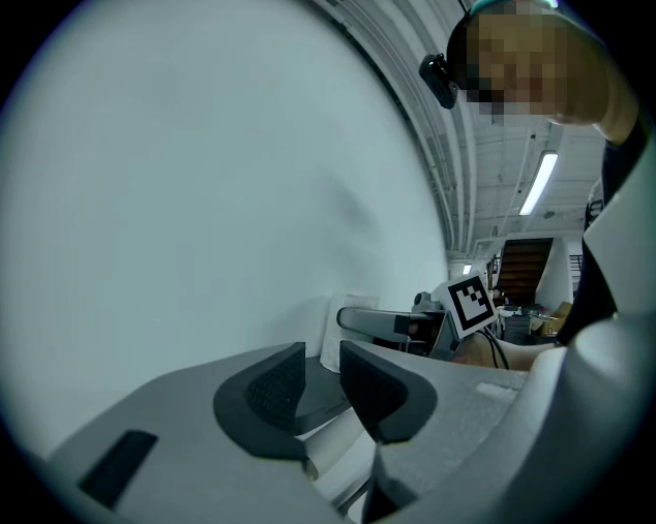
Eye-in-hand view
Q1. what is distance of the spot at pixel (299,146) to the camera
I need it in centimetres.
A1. Approx. 20.6 centimetres.

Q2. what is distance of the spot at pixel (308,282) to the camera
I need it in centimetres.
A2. Approx. 21.3 centimetres.

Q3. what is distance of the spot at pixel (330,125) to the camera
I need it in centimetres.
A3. Approx. 26.5 centimetres.

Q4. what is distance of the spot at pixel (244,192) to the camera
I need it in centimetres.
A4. Approx. 15.1 centimetres.

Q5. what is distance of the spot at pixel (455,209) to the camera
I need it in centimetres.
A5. Approx. 193.3 centimetres.

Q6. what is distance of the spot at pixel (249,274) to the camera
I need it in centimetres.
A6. Approx. 15.5 centimetres.

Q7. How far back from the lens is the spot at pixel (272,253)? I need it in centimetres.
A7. Approx. 17.6 centimetres.

